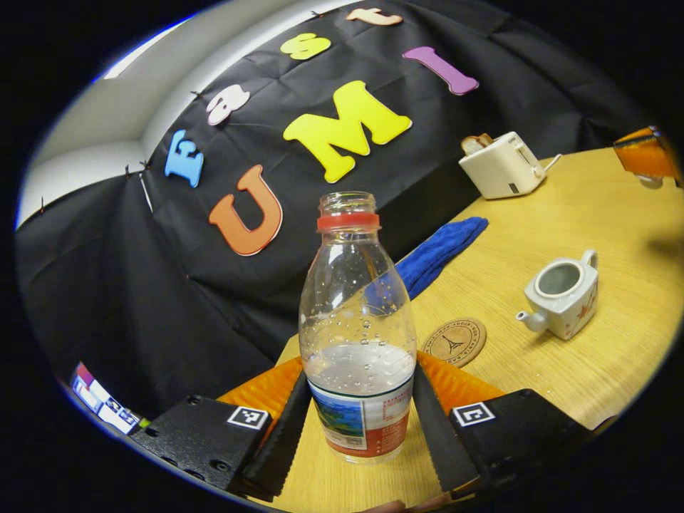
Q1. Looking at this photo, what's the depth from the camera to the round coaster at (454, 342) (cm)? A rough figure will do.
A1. About 23 cm from the camera.

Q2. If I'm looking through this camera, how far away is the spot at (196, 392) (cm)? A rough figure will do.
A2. 51 cm from the camera.

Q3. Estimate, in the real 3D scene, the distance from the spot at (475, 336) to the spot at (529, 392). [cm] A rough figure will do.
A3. Just about 18 cm.

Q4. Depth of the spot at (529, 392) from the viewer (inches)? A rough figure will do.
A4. Looks like 2 in.

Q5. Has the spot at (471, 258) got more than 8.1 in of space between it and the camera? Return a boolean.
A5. true

